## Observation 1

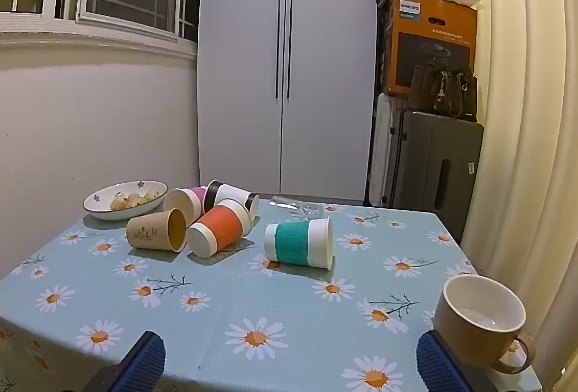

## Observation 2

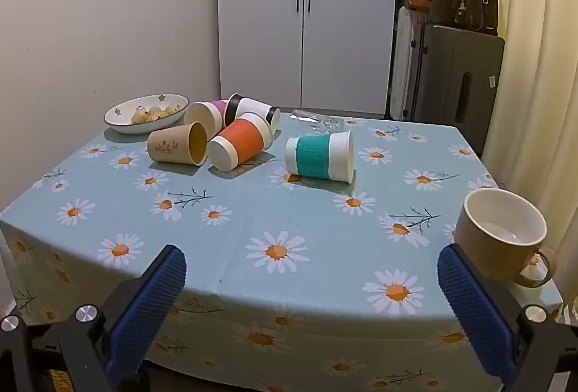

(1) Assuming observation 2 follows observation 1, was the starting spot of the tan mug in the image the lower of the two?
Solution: yes
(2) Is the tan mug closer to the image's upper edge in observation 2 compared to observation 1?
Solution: yes
